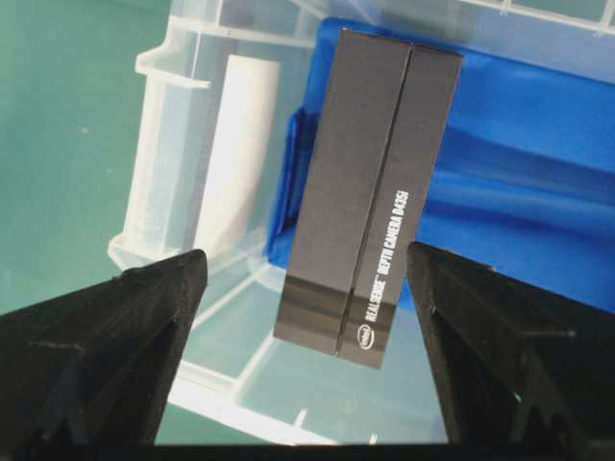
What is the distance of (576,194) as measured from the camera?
1.069 feet

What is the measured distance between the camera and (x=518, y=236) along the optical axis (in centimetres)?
33.7

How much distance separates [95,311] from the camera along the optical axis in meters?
0.11

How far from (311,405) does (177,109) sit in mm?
136

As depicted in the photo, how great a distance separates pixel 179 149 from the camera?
0.779 feet

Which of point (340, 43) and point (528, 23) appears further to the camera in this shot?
point (340, 43)

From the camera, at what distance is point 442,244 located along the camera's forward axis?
0.35 metres

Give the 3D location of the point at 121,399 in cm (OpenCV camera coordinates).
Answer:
(-3.5, 3.1, 12.1)

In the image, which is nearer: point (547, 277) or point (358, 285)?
point (358, 285)

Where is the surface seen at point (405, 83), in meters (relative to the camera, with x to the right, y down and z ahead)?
(0.041, -0.063, 0.253)

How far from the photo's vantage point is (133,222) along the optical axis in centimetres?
24.6

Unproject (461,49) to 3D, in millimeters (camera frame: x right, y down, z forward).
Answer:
(81, -97, 321)

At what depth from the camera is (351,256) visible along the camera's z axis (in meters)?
0.27

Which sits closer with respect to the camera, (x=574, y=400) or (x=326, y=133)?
(x=574, y=400)

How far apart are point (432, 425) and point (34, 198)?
12.87 inches

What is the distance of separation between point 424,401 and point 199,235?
129 millimetres

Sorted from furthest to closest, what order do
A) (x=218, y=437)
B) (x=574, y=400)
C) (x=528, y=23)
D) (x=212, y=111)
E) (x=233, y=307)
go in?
(x=218, y=437), (x=233, y=307), (x=212, y=111), (x=528, y=23), (x=574, y=400)

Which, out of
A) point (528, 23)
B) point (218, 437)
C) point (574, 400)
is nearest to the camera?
point (574, 400)

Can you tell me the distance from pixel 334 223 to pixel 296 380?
7.4cm

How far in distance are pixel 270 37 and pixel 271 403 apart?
16.2 centimetres

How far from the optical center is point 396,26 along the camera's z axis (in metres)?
0.31

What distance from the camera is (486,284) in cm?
11.8

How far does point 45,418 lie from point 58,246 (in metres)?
0.39
